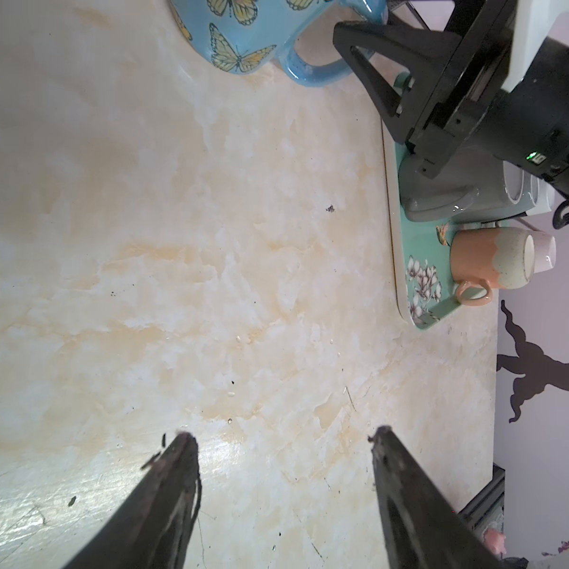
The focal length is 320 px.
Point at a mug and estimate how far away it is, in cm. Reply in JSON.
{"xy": [493, 255], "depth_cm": 46.4}
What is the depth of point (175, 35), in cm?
21.8
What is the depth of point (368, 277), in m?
0.371
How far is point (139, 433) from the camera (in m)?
0.203
